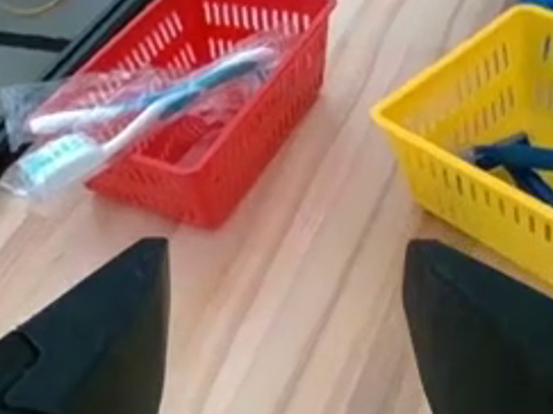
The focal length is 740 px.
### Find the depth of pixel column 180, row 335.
approx. 13.1 in

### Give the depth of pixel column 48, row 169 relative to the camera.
approx. 12.3 in

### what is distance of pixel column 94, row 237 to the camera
approx. 15.2 in

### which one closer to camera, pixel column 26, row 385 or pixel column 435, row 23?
pixel column 26, row 385

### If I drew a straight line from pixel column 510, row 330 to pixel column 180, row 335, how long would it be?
approx. 10.5 in

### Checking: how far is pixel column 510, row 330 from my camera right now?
approx. 3.1 in

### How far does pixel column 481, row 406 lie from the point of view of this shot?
approx. 3.4 in

